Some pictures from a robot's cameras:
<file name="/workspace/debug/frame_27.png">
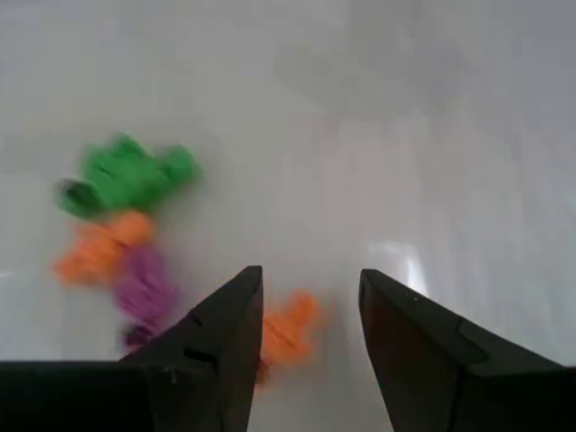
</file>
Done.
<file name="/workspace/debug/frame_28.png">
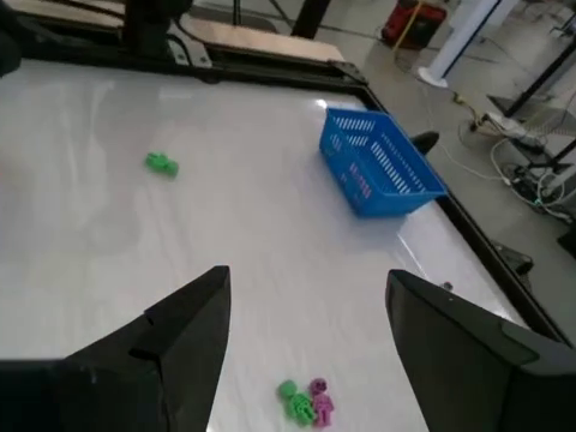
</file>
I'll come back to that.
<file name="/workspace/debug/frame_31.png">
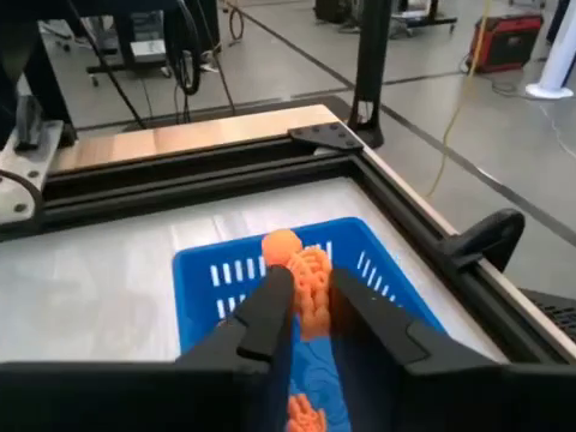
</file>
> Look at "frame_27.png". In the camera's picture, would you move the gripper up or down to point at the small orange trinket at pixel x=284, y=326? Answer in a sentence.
Judging by the wrist camera, the tool tip reaches alignment with the small orange trinket at pixel x=284, y=326 by moving down.
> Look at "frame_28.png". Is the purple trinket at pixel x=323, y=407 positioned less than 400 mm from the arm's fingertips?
Yes.
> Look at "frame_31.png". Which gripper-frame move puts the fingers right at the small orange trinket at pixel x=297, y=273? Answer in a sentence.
The hand-frame displacement from the fingertips to the small orange trinket at pixel x=297, y=273 is 4 mm to the left, 5 mm up and 4 mm back.
